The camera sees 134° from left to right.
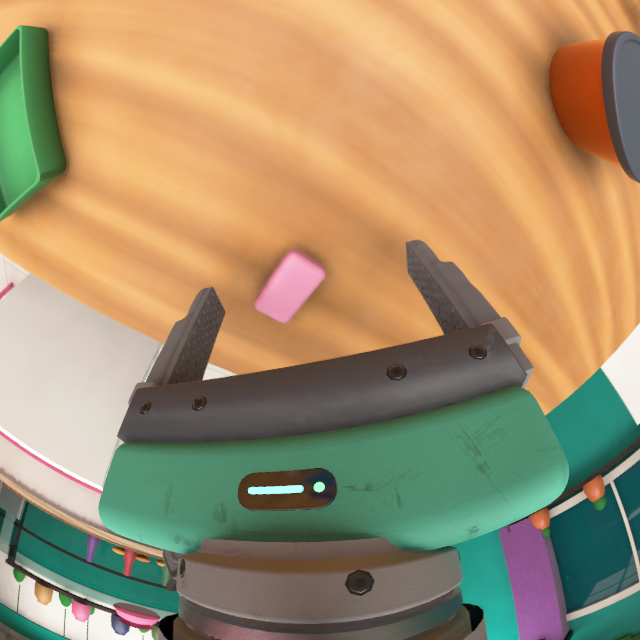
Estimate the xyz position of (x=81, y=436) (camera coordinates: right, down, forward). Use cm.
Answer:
(-42.0, 20.5, 32.0)

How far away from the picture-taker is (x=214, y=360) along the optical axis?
226 millimetres

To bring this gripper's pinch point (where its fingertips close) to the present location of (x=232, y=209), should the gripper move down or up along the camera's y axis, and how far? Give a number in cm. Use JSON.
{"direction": "up", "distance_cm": 4.2}

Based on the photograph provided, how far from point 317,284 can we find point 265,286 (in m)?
0.033

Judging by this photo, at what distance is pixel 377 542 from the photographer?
0.032 m

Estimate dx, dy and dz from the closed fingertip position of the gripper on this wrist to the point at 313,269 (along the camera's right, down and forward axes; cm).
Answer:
(0.2, -0.7, 1.1)

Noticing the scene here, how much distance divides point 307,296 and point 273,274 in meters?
0.026

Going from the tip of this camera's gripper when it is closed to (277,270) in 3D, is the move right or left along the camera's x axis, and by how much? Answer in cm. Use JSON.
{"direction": "left", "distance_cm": 2.0}

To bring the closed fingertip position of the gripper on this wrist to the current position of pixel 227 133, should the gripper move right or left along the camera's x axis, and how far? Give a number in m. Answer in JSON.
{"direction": "left", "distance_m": 0.044}

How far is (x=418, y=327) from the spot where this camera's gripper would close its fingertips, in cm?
10.9

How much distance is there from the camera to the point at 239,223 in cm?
15.4

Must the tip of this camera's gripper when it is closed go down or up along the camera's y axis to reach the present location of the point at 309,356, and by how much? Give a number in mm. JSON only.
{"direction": "down", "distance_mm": 54}

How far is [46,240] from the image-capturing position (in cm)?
13.8

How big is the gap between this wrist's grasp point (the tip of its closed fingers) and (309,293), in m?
0.022

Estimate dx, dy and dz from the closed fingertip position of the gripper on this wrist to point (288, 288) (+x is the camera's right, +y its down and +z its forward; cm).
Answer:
(-1.4, 0.4, 1.8)

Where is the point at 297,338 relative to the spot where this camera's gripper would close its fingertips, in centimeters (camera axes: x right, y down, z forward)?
(-1.2, 3.8, 6.3)

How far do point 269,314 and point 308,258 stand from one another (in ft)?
0.153

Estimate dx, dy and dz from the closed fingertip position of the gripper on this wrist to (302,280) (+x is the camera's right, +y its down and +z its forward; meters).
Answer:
(-0.005, 0.000, 0.015)

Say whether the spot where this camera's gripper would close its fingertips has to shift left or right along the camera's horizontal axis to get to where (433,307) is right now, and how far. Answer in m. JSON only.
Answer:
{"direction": "right", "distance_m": 0.056}

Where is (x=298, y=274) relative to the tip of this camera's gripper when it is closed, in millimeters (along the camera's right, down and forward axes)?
(-7, -4, 12)
